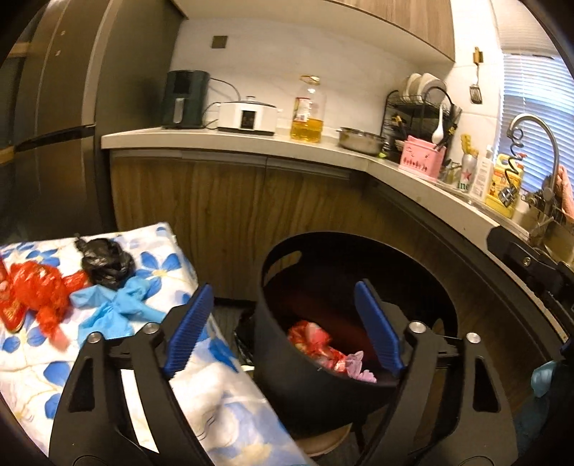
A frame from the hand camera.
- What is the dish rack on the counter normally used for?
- It is used to hold washed dishes while they dry.
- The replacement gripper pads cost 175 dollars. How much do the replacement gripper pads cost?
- The replacement gripper pads cost 175 dollars.
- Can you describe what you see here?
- A kitchen with a wooden-fronted counter, a large black container holding some red items, and a table with crumpled red, black and blue items on it, with dark gripper parts in the foreground.
- Could you figure out which of the black trash bin at <344, 257> and the spot at <262, 318> is farther away?
- The black trash bin at <344, 257> is the more distant one.
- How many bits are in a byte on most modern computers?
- Eight bits
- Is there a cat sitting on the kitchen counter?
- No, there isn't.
- How far is the black bag at <105, 261> from me, looking through this camera?
- 8.0in, roughly.
